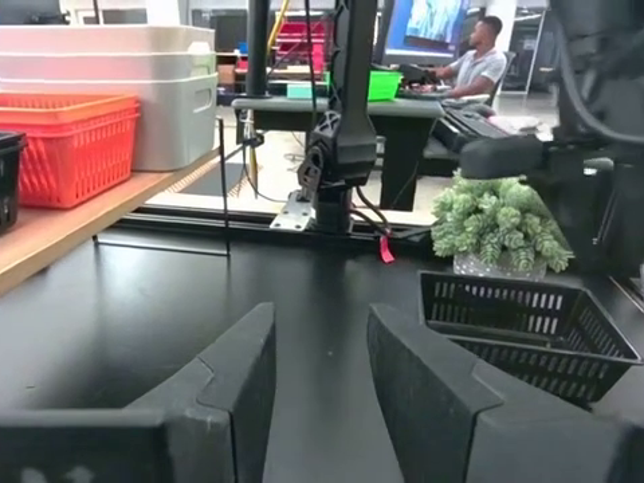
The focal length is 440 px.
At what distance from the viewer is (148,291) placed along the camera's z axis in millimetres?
479

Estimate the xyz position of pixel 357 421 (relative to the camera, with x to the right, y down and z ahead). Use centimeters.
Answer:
(2.6, 13.5, 32.7)

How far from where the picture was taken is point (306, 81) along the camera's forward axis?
1.041 metres

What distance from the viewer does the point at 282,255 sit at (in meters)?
0.575

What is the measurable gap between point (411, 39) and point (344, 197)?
472 mm

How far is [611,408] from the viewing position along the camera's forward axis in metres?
0.357

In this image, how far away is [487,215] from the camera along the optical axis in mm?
450

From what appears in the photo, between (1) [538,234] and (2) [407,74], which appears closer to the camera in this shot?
(1) [538,234]

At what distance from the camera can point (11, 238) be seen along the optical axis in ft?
0.820

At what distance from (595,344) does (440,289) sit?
0.131 metres

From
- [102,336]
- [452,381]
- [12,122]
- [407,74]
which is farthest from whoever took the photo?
[407,74]

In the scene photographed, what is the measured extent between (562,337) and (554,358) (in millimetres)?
101

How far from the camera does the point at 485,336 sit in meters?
0.428

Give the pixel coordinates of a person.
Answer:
(475, 67)

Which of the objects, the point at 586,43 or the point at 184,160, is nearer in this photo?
the point at 586,43

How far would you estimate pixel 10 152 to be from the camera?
0.790 feet

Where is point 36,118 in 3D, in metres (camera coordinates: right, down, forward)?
(-0.184, -0.079, 0.264)

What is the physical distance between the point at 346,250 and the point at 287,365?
0.249 m
